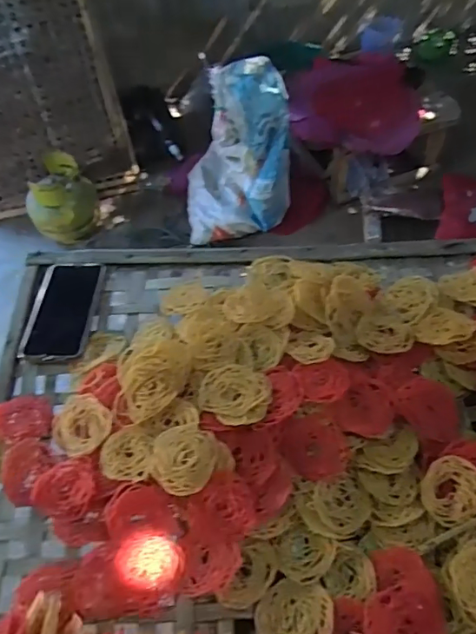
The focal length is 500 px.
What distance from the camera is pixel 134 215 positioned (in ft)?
7.024

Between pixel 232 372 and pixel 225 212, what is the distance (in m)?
1.449

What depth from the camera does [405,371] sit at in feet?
1.840

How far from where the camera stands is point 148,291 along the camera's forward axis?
2.218 feet

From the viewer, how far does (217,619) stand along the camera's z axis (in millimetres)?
445

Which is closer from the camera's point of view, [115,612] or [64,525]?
[115,612]

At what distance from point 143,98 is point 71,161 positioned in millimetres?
633

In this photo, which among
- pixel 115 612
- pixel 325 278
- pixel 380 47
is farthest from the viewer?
pixel 380 47

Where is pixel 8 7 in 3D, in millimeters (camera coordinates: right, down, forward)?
(-850, -1145, 1840)

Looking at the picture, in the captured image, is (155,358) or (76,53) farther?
(76,53)

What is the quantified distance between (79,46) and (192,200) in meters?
0.734

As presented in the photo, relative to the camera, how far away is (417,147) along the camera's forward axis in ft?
7.506

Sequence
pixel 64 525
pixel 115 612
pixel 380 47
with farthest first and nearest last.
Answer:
1. pixel 380 47
2. pixel 64 525
3. pixel 115 612

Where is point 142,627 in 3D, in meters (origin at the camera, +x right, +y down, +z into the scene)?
(-0.085, 0.277, 0.443)

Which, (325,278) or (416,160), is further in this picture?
(416,160)

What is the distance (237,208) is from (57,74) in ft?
2.944

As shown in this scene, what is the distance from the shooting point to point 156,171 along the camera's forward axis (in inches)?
89.55

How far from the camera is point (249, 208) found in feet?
6.278

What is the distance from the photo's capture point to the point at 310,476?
489 mm

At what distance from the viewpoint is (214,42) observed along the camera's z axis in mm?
2471

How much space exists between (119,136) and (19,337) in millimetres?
1702

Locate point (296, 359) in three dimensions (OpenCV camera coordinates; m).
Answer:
(0.064, 0.046, 0.541)

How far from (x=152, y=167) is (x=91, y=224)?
0.444 metres
